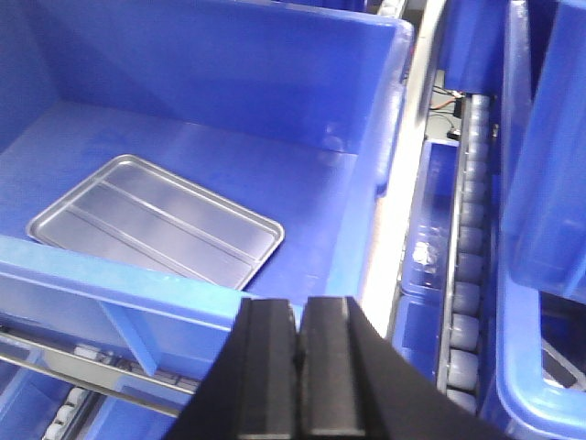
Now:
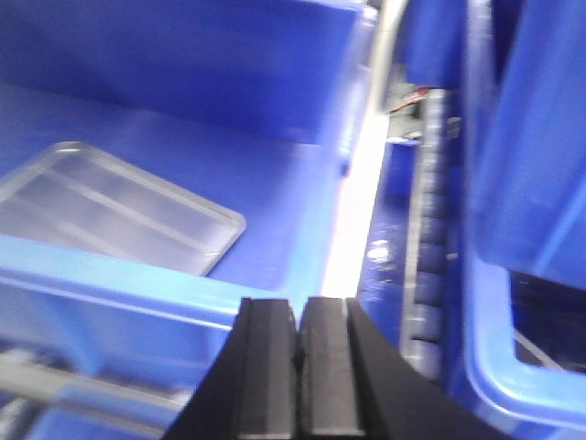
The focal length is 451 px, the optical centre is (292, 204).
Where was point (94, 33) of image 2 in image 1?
[145, 53]
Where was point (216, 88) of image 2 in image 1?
[257, 102]
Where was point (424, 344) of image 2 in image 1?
[461, 353]
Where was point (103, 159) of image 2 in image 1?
[154, 170]
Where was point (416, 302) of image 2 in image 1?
[453, 311]
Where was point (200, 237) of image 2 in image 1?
[242, 246]
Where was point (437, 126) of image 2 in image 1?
[476, 133]
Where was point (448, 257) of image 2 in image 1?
[486, 267]
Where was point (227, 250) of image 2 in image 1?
[268, 259]
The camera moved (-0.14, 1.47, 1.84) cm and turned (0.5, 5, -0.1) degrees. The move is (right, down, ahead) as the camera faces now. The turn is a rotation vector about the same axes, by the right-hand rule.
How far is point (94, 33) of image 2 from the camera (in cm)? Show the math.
Same point in image 1: (145, 53)
Lens distortion: small
Without the rotation = (145, 53) rotated by (-0.5, -5, 0.1) degrees = (101, 52)
Shift in y = 52 - 33 = 19 px
Pixels from centre = 52 - 204 = -152 px
Depth = (focal length * move down - pixels from centre * move ahead) / shift = (451 * 1.47 - (-152) * 1.84) / 19 = (662.97 - (-279.68)) / 19 = 942.65 / 19 = 49.6 cm
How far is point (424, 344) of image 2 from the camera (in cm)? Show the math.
Same point in image 1: (461, 353)
Lens distortion: small
Without the rotation = (461, 353) rotated by (-0.5, -5, 0.1) degrees = (418, 353)
Shift in y = 353 - 344 = 9 px, too small to triangulate
Estimated depth ~ 38.3 cm
